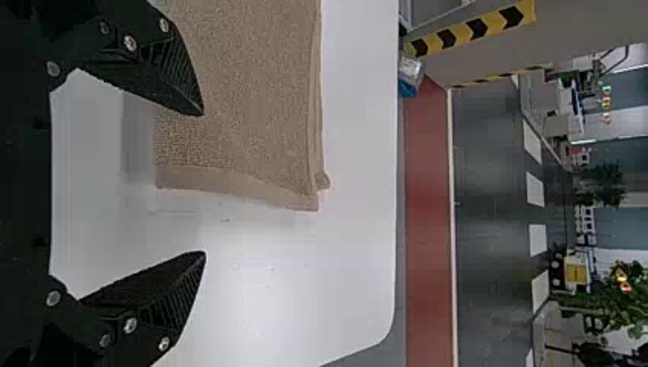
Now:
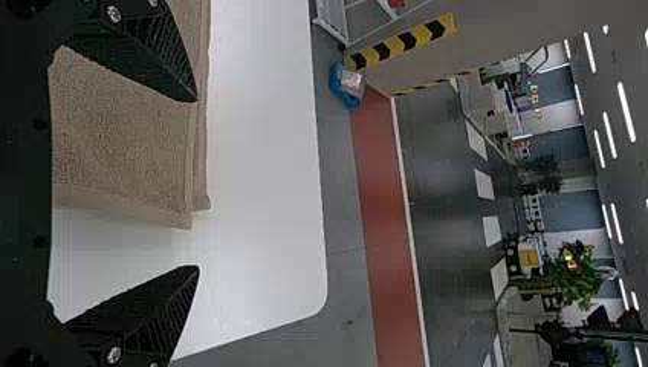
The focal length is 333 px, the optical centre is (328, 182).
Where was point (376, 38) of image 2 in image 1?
[442, 24]
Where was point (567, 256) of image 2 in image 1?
[621, 276]
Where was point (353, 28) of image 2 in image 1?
[416, 11]
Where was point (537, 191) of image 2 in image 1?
[592, 203]
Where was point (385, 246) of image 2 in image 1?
[426, 246]
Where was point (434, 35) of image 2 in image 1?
[509, 24]
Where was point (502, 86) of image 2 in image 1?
[569, 85]
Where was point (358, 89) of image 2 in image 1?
[416, 78]
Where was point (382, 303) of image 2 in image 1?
[417, 304]
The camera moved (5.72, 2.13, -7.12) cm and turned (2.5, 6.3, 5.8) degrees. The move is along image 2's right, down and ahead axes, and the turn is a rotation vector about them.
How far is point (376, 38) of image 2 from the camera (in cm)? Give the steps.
Same point in image 1: (442, 24)
Lens distortion: small
With the camera's turn undone = (442, 24) rotated by (-2.5, -6.3, -5.8) degrees = (386, 37)
Disparity in x = 386 - 376 = 10 px
Pixels from centre = 386 - 328 = 58 px
Depth = (focal length × move right - pixels from centre × move ahead) / disparity = (333 × 5.72 - 58 × (-7.12)) / 10 = (1904.76 - (-412.96)) / 10 = 2317.72 / 10 = 231.8 cm
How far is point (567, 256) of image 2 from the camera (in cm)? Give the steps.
Same point in image 1: (621, 276)
Lens distortion: small
With the camera's turn undone = (621, 276) rotated by (-2.5, -6.3, -5.8) degrees = (572, 257)
Disparity in x = 572 - 567 = 5 px, too small to triangulate
Estimated depth ≈ 787.2 cm
